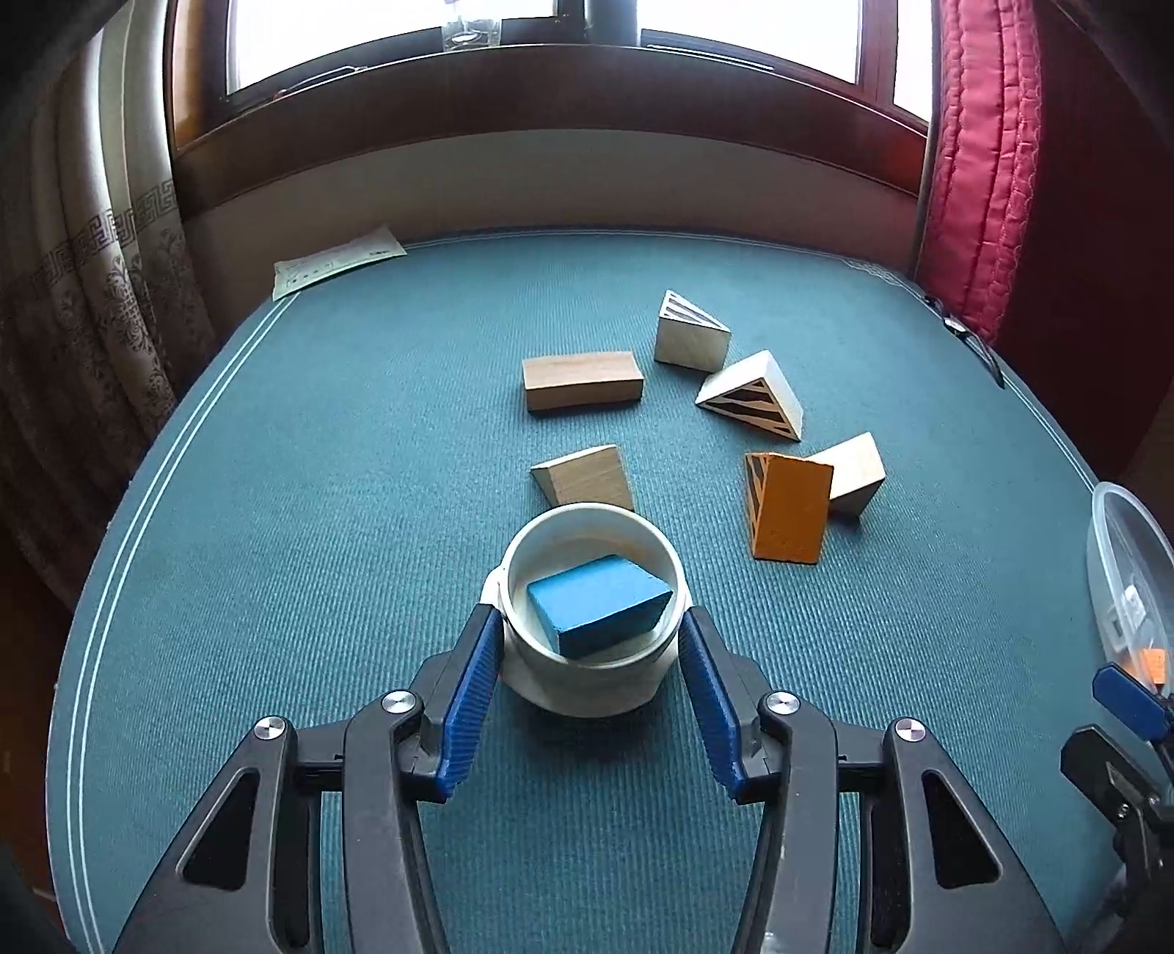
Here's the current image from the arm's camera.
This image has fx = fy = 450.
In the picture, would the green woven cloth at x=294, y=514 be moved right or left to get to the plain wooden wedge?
right

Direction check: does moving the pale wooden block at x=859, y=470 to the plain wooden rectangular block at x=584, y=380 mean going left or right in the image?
left

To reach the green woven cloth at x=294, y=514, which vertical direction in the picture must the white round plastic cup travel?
up

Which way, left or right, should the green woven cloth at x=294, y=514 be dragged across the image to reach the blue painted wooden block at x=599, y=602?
right

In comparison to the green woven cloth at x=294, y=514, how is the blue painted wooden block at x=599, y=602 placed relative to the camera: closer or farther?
closer

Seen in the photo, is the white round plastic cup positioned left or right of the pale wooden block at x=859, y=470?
left

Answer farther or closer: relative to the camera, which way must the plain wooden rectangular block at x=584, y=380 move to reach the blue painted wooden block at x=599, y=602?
closer

